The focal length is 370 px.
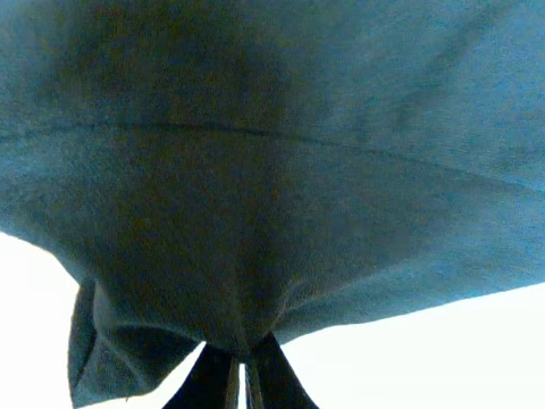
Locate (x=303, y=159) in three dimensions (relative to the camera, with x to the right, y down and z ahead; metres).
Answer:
(0.009, -0.014, 0.115)

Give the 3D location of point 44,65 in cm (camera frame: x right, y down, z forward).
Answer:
(-6.6, -4.0, 10.1)

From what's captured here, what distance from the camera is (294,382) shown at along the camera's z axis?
63mm

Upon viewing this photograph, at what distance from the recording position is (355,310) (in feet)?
0.40

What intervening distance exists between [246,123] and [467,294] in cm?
8.8

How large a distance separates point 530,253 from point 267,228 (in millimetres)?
82

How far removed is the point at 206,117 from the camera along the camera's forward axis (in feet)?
0.37

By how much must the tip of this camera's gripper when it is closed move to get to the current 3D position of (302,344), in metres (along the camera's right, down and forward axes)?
(0.018, 0.014, 0.032)

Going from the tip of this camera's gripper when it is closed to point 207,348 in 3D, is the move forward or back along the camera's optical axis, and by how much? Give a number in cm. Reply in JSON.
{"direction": "back", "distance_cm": 2.2}

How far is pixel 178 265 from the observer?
10.9cm

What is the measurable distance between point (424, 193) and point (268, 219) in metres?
0.05

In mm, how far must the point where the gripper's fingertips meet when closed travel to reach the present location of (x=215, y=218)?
35

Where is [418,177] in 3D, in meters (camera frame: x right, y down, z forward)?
(0.045, -0.008, 0.117)

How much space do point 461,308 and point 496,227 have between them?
0.090 ft

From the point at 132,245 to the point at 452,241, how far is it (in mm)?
99

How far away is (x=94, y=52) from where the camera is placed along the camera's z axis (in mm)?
102

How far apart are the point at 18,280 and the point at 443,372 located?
5.85 inches

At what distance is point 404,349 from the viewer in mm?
126

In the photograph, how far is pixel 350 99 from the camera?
0.11m

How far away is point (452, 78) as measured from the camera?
0.368 feet

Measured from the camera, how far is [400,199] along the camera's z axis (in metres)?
0.12

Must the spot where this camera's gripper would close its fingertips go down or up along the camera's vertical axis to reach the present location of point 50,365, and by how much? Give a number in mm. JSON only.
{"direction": "down", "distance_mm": 27}
